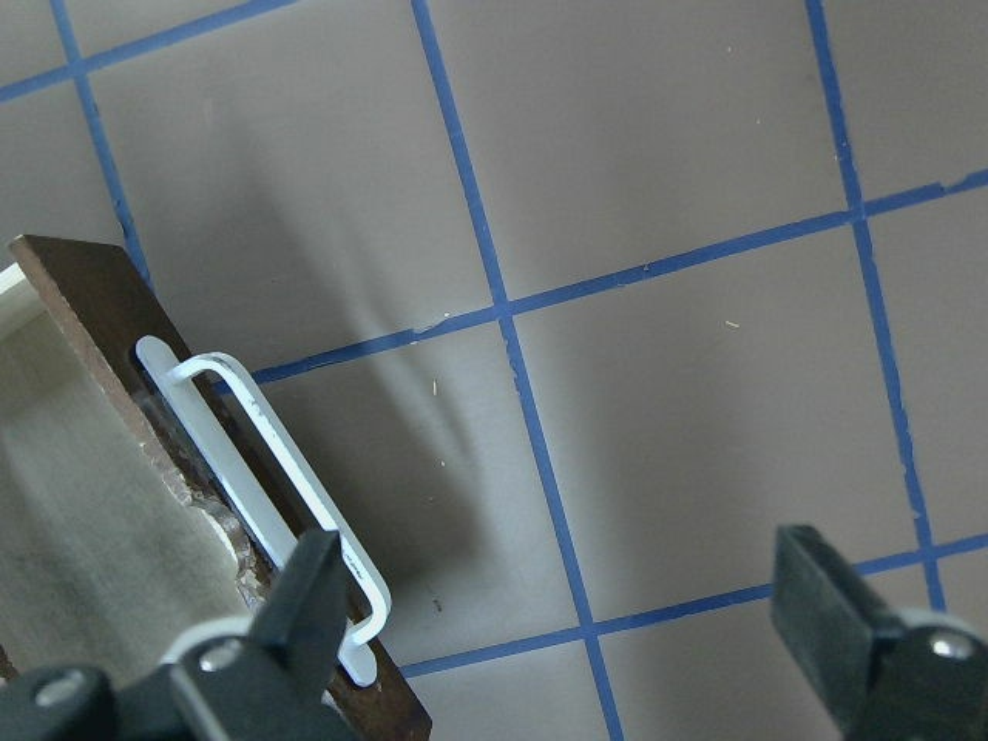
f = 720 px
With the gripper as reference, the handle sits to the left.
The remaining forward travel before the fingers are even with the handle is 212 millimetres.
